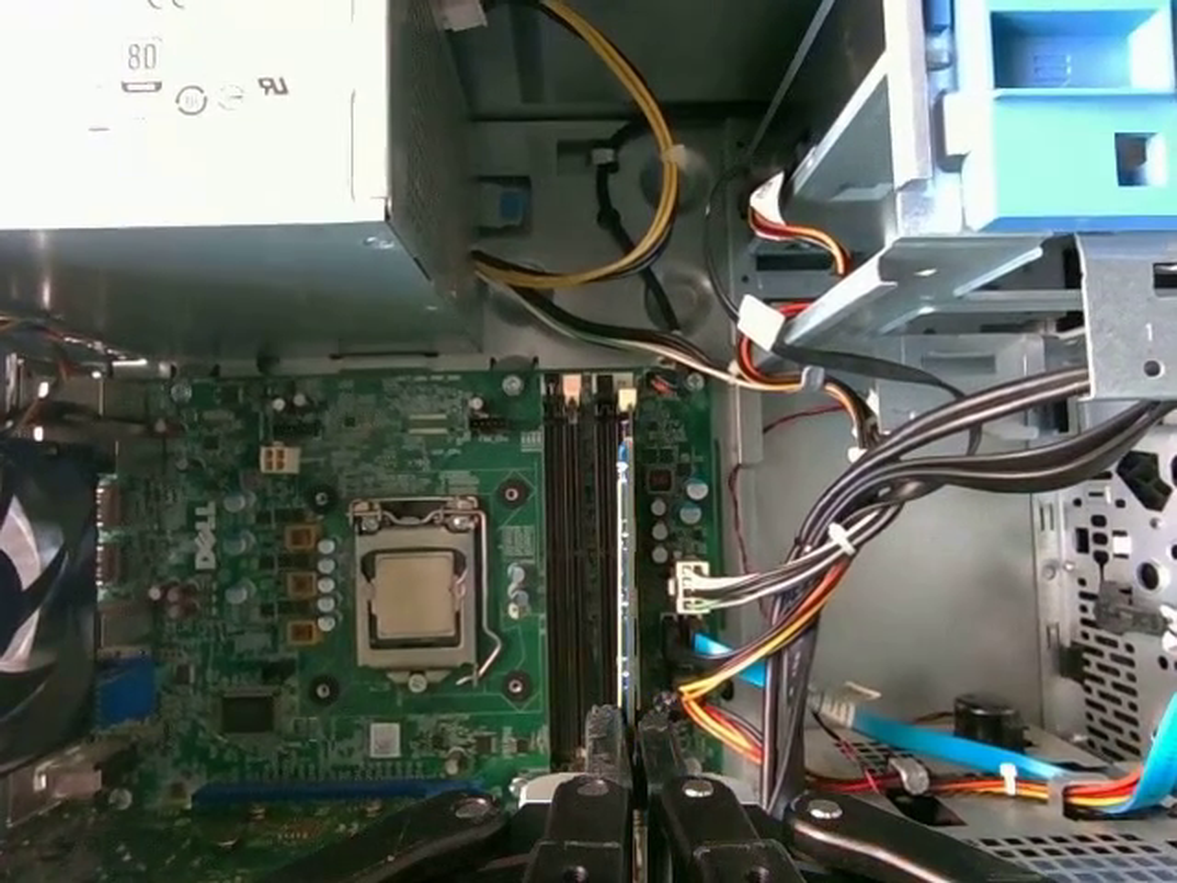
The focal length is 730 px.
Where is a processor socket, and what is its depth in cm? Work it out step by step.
Position in the image: (418, 547)
Endpoints: (416, 498), (421, 669)
Size in the image = sqrt((421 - 416)^2 + (669 - 498)^2) = 171 px
Real size ≈ 6.6 cm
Depth = focal length * real size / size in the image = 730 * 6.6 / 171 = 28.2 cm
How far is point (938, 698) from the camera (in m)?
0.308
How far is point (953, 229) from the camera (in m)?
0.149
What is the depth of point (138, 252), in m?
0.167
